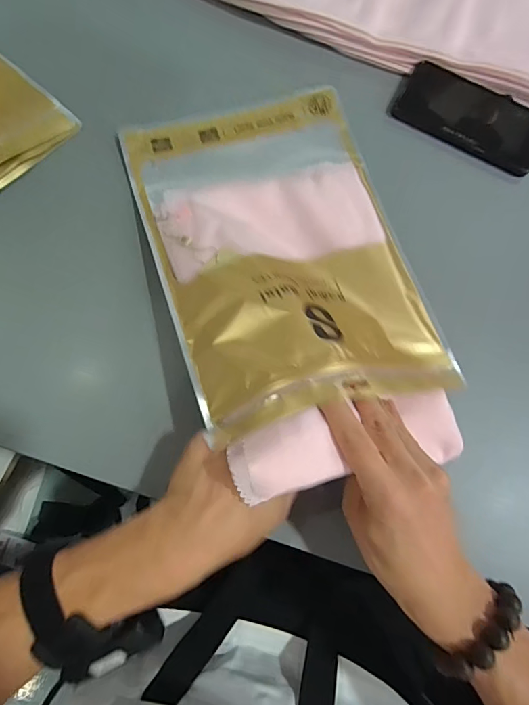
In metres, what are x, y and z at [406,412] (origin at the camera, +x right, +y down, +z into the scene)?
(0.123, 0.052, 0.360)

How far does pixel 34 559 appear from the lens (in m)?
0.272

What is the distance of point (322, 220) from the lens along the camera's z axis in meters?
0.413

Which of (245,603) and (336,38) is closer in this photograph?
(245,603)

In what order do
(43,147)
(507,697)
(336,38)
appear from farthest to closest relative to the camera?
(336,38), (43,147), (507,697)

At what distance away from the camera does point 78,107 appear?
2.006ft

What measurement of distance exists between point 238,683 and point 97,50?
775mm

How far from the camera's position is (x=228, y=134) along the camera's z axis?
45.9 cm

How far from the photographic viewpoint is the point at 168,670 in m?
0.366

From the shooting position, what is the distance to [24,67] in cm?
57.7

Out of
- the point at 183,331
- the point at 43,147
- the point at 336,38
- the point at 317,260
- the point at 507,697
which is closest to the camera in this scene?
the point at 507,697

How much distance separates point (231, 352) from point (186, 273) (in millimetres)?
95

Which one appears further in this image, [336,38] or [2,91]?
[336,38]

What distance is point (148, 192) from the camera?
1.398 ft

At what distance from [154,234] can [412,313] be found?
25.8 cm

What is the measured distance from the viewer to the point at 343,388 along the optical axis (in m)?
0.304

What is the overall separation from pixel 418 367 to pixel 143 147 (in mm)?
360

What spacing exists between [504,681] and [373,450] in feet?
0.521

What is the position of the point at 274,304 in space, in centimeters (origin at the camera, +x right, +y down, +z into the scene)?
(0.8, -4.0, 34.1)

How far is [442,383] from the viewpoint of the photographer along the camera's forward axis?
1.161 feet

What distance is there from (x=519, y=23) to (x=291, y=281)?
451 mm

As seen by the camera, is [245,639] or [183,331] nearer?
[183,331]

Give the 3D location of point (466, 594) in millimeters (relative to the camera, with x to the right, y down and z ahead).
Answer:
(136, 163, 280)
